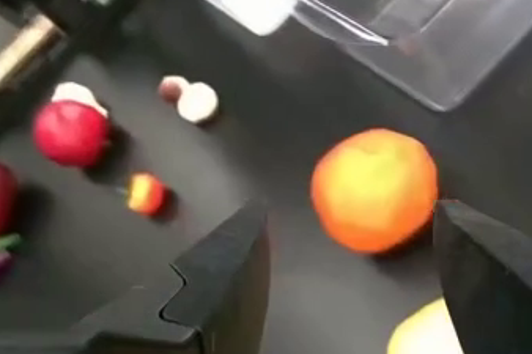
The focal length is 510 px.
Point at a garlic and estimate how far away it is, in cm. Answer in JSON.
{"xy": [199, 101], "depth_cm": 47.1}
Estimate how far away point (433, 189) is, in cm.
30.5
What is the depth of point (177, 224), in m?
0.431
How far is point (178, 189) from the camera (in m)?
0.451
